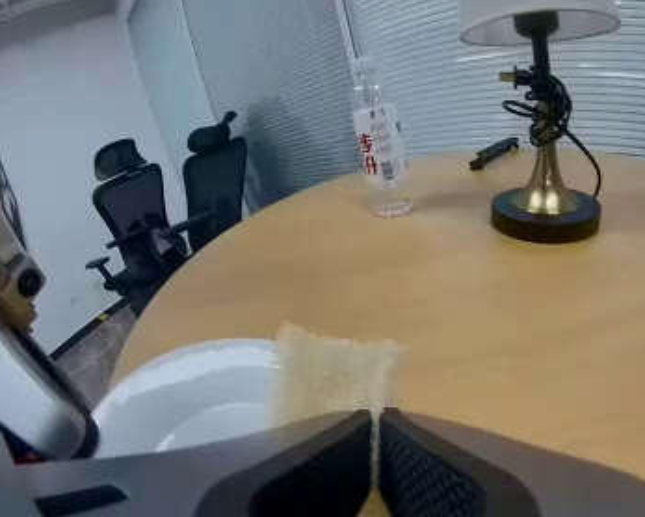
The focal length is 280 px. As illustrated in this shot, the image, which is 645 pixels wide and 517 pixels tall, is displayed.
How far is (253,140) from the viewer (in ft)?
5.036

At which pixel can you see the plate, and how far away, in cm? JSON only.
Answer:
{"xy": [183, 382], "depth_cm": 22.1}

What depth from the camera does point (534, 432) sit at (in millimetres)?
101

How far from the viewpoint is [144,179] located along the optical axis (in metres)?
1.602

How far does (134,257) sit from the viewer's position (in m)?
1.578

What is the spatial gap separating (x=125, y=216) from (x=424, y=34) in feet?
5.636

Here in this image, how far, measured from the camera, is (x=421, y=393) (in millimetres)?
151

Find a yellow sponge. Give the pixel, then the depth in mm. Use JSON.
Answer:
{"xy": [335, 367], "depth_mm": 118}

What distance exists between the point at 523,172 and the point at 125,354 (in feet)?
2.301

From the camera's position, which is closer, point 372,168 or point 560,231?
point 560,231

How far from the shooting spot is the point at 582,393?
0.339 feet

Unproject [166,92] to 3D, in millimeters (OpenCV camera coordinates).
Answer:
(-1212, -1240, 1906)

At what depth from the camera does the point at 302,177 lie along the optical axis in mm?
1426

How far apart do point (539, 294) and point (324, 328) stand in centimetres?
18.4

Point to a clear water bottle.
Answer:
(378, 155)

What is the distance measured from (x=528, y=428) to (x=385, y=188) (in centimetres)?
35.3

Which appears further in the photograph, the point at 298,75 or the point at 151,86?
the point at 151,86

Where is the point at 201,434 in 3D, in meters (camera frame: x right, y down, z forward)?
(-0.092, 0.124, 0.180)

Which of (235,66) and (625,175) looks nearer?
(625,175)

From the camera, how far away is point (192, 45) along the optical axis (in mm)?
1486
